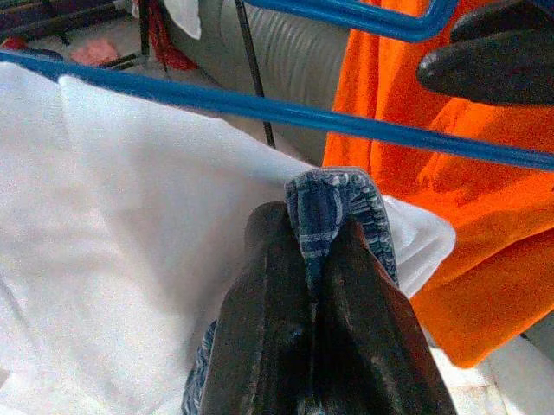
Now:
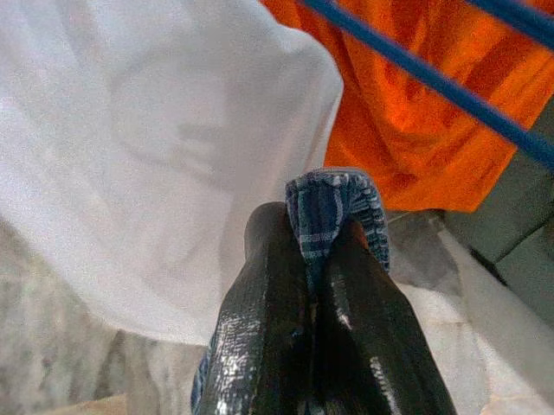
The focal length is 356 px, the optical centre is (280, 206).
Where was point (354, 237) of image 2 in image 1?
on the gripper
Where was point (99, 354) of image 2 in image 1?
out of view
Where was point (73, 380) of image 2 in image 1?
out of view
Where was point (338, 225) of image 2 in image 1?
on the gripper
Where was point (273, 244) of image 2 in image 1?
on the gripper
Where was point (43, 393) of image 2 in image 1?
out of view
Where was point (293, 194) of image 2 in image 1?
on the gripper
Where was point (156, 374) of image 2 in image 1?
out of view
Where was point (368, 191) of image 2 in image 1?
on the gripper
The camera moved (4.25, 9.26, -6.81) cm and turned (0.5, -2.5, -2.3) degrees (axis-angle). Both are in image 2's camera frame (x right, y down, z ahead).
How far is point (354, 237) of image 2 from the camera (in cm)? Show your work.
Match in image 1: it moves with the camera, so can't triangulate
Depth ≈ 7.4 cm
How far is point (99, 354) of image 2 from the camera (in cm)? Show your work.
Match in image 1: out of view, so can't triangulate
Depth ≈ 71.5 cm
